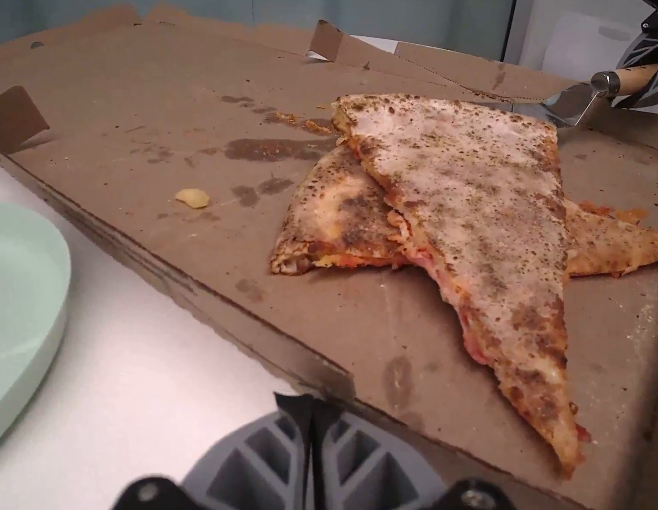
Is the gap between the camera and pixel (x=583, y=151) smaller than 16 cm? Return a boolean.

false

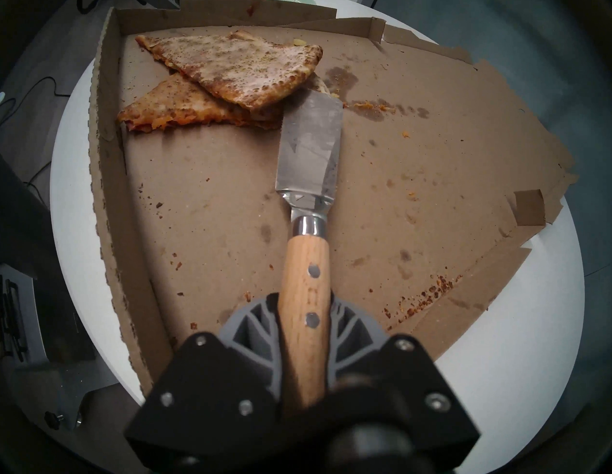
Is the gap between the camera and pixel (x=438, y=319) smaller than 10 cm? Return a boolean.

false

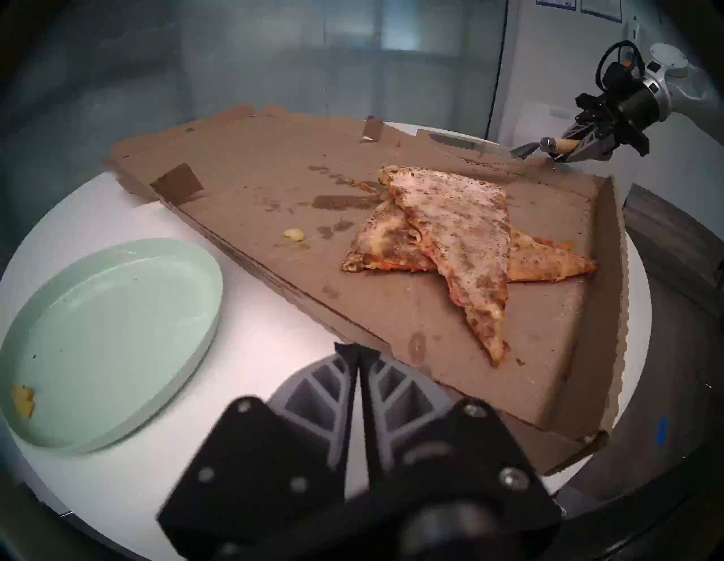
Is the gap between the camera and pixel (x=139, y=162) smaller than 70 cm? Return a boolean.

true

